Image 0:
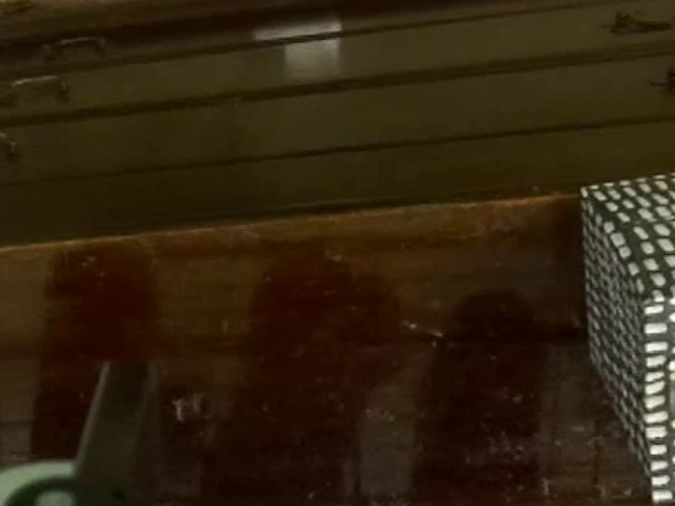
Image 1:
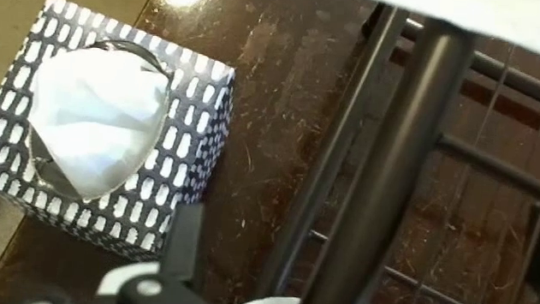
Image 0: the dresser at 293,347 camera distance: 24.5 inches
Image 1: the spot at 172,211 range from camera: 12.8 inches
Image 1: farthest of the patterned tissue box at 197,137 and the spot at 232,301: the spot at 232,301
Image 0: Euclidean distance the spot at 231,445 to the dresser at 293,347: 3.3 inches
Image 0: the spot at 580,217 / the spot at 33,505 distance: 19.8 inches
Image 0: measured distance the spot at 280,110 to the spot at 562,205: 11.4 inches
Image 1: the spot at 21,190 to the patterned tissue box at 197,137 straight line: 3.7 inches
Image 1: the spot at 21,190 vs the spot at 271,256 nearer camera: the spot at 21,190
